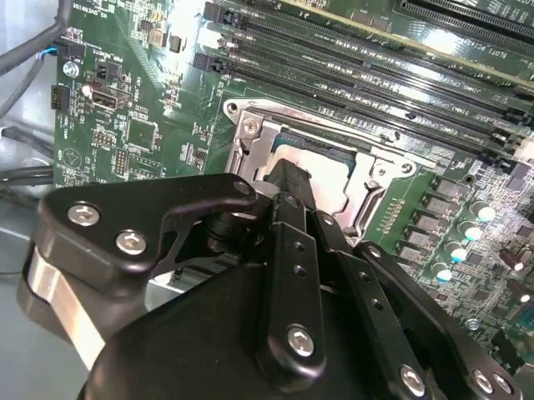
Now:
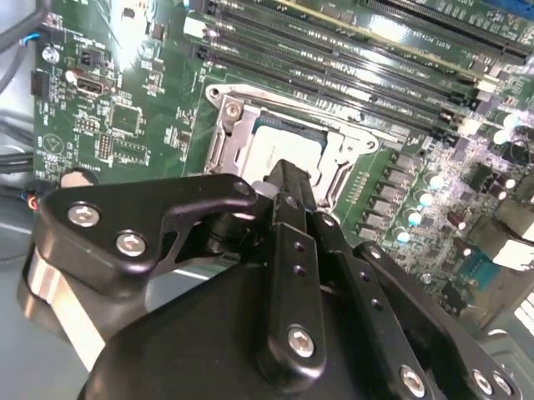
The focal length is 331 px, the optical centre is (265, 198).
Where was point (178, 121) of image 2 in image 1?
[194, 137]
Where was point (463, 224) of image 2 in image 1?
[520, 264]
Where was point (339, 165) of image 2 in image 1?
[369, 189]
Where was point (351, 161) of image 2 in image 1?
[383, 185]
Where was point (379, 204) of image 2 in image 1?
[415, 236]
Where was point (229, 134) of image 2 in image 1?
[247, 152]
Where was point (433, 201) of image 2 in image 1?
[482, 235]
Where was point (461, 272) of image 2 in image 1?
[517, 320]
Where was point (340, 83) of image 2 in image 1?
[371, 98]
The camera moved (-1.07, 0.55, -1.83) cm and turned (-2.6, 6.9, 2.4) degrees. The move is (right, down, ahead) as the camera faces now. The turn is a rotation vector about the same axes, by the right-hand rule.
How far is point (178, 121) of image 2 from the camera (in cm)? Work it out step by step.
Same point in image 1: (194, 137)
Lens distortion: small
With the camera's turn undone = (194, 137) rotated by (2.6, -6.9, -2.4) degrees = (147, 123)
Disparity in x = 147 - 178 = -31 px
Pixels from centre = 147 - 265 = -118 px
Depth = (focal length × move right - pixels from centre × move ahead) / disparity = (331 × (-1.07) - (-118) × (-1.83)) / (-31) = (-354.17 - 215.94) / (-31) = -570.11 / (-31) = 18.4 cm
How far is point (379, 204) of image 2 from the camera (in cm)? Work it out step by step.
Same point in image 1: (415, 236)
Lens distortion: small
With the camera's turn undone = (415, 236) rotated by (2.6, -6.9, -2.4) degrees = (370, 214)
Disparity in y = 214 - 204 = 10 px
Pixels from centre = 214 - 198 = 16 px
Depth = (focal length × move down - pixels from centre × move ahead) / disparity = (331 × 0.55 - 16 × (-1.83)) / 10 = (182.05 - (-29.28)) / 10 = 211.33 / 10 = 21.1 cm
